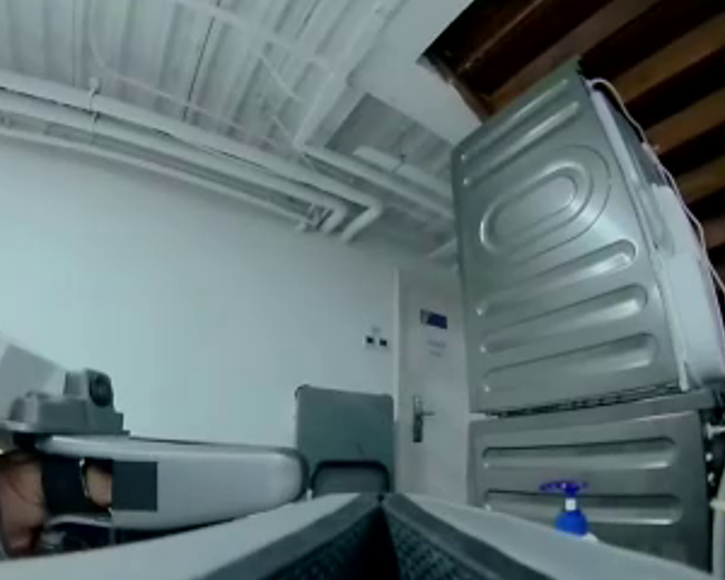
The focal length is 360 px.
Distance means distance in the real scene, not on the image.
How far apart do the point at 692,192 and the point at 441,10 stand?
140.4 cm

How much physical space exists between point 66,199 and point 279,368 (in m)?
1.608

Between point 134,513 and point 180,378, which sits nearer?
point 134,513

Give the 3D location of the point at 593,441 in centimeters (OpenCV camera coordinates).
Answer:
(42.0, 27.5, 56.2)

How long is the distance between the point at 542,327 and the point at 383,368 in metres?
1.890

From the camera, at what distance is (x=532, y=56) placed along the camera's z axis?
1446mm

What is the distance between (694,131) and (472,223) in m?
1.235

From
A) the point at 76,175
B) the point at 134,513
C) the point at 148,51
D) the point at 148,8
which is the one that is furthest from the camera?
the point at 76,175

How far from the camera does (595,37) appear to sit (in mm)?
1189

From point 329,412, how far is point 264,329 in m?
0.628

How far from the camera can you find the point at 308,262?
2506 mm

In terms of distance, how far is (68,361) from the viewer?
155.6 cm

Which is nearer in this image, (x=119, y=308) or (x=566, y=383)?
(x=566, y=383)

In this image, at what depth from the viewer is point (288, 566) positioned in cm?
6.2

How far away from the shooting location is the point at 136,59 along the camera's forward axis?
1.699 meters

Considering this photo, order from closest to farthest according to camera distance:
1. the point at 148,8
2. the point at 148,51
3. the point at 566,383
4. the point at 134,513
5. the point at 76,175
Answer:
the point at 134,513, the point at 566,383, the point at 148,8, the point at 148,51, the point at 76,175

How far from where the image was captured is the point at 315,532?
0.256 feet

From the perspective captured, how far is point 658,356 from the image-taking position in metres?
0.503

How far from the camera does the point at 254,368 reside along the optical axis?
2056 millimetres

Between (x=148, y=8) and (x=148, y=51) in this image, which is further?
(x=148, y=51)

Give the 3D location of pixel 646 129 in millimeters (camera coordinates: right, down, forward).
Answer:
(1303, -767, 1350)

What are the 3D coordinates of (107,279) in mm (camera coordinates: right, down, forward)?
(-1390, -70, 1789)

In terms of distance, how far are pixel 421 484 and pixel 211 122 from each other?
2815mm
